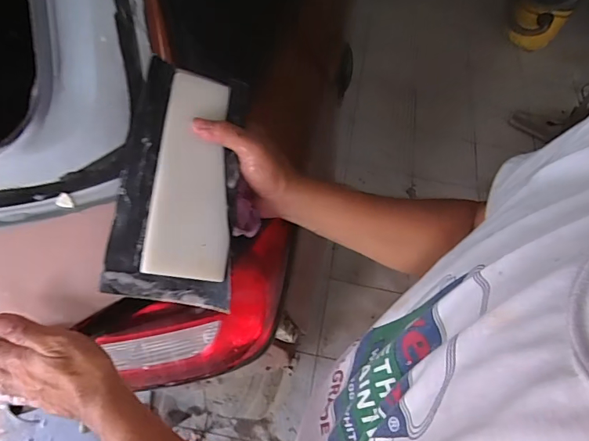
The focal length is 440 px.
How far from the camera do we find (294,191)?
46.2 centimetres

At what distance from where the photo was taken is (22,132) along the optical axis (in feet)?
1.417

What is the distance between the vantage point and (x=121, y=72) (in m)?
0.447

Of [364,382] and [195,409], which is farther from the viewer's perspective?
[195,409]

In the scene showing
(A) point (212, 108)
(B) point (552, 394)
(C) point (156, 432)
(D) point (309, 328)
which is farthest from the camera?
(D) point (309, 328)

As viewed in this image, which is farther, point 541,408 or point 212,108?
point 212,108

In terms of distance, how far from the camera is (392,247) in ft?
1.605

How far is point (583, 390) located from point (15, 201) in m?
0.488

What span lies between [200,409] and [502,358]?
101.4cm

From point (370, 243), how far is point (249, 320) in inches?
8.22

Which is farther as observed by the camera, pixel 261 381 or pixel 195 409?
pixel 195 409

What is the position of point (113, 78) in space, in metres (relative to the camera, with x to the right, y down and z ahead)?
(-0.184, -0.144, 0.450)

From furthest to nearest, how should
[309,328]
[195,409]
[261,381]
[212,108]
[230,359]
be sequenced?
[309,328], [195,409], [261,381], [230,359], [212,108]

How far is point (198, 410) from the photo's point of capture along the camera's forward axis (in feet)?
3.546

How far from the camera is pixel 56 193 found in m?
0.454

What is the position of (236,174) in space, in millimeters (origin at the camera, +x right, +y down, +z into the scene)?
(-58, -46, 447)

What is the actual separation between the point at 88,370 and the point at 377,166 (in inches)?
63.98

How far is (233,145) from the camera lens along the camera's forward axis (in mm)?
431

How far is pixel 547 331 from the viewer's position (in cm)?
20.0

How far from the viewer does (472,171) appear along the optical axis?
2.453m

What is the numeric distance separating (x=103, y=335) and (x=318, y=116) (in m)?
0.608

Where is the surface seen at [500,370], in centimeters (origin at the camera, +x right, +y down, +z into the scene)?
(9.6, 7.0, 20.8)
